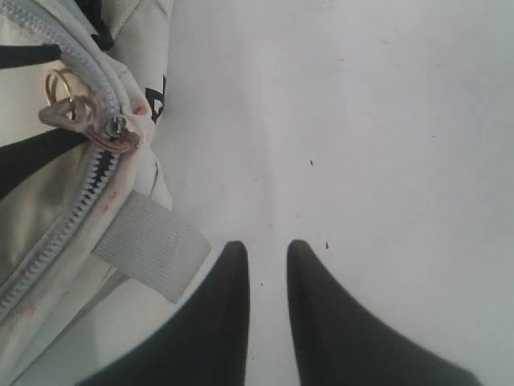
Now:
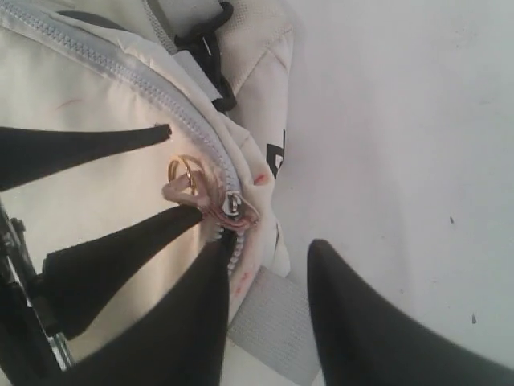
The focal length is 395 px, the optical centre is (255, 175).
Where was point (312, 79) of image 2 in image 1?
[193, 29]
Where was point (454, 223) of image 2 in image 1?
[313, 166]
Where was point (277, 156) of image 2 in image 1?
[156, 100]
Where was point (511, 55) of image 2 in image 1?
[361, 19]
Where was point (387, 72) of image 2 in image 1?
[261, 28]
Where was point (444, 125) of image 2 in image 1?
[307, 79]
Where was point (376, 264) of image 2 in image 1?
[249, 203]
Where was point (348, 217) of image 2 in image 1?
[225, 162]
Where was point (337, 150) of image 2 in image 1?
[216, 100]
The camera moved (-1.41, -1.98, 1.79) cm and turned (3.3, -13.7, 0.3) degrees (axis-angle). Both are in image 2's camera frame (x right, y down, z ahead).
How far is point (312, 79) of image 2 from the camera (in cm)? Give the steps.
Same point in image 1: (193, 29)
Lens distortion: small
Without the rotation = (193, 29) rotated by (-3.3, 13.7, -0.3) degrees = (288, 56)
Disparity in x = 288 - 312 = -24 px
Pixels from centre = 288 - 255 = 33 px
Depth = (focal length * move right - pixels from centre * move ahead) / disparity = (395 * (-1.41) - 33 * 1.79) / (-24) = (-556.95 - 59.07) / (-24) = -616.02 / (-24) = 25.7 cm
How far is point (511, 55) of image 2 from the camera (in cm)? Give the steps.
Same point in image 1: (361, 19)
Lens distortion: small
Without the rotation = (361, 19) rotated by (-3.3, 13.7, -0.3) degrees = (467, 30)
Disparity in x = 467 - 511 = -44 px
Pixels from centre = 467 - 255 = 212 px
Depth = (focal length * move right - pixels from centre * move ahead) / disparity = (395 * (-1.41) - 212 * 1.79) / (-44) = (-556.95 - 379.48) / (-44) = -936.43 / (-44) = 21.3 cm
